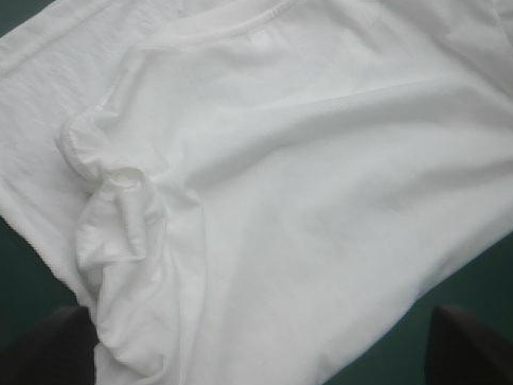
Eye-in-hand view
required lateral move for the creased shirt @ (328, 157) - right
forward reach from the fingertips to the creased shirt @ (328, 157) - 0.261 metres
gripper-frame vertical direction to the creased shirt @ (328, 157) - down
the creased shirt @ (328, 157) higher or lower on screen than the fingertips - higher
